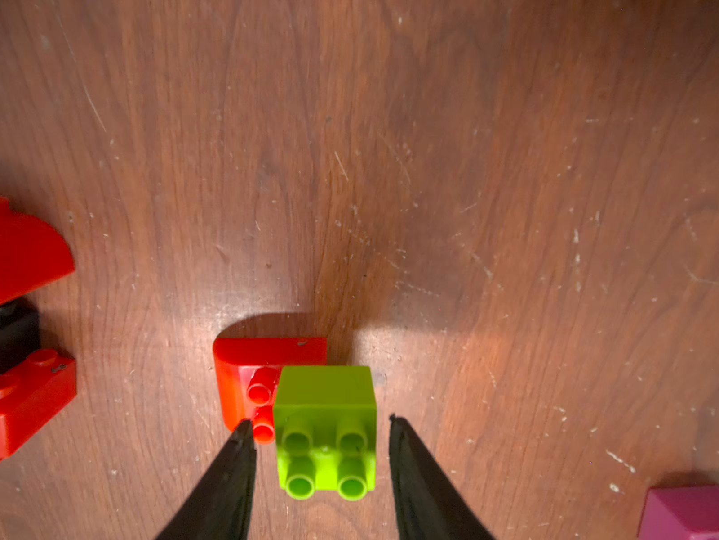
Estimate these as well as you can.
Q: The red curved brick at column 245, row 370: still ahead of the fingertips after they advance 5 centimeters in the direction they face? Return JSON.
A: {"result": false}
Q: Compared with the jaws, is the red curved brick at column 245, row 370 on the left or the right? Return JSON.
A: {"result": "left"}
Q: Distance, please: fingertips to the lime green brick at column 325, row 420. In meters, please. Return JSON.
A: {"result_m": 0.011}
